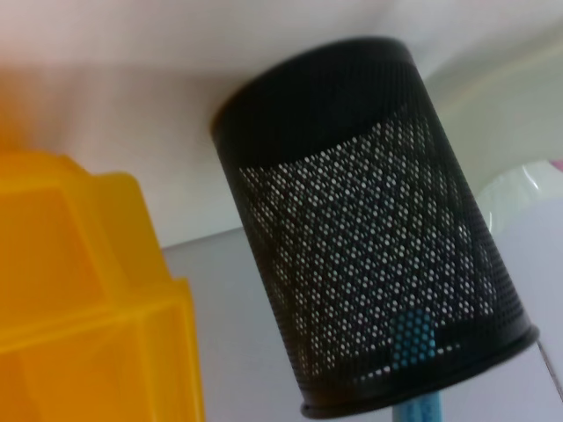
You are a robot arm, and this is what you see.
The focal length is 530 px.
Input: For someone facing the lens head-on, which arm, left or right, could reach the yellow bin at (80,291) without crossing their body?
Output: right
Input: Hooking the yellow bin at (80,291) and towing it rightward across the picture would take it which way, toward the centre or away from the centre?
Output: toward the centre
